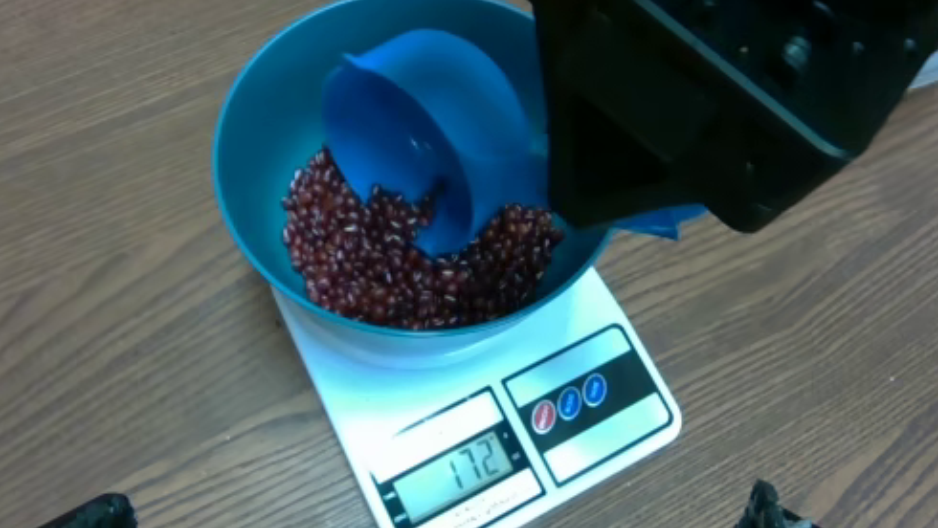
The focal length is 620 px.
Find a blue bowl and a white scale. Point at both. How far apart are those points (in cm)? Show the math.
Blue bowl: at (272, 131), depth ≈ 28.3 cm
White scale: at (479, 437), depth ≈ 28.9 cm
Difference across the image ≈ 16.9 cm
Depth difference = 28.9 - 28.3 = 0.6 cm
Distance = √(difference across the image² + depth difference²) = √(16.9² + 0.6²) = 16.9 cm
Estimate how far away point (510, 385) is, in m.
0.30
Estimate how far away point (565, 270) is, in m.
0.27
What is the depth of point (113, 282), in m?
0.33
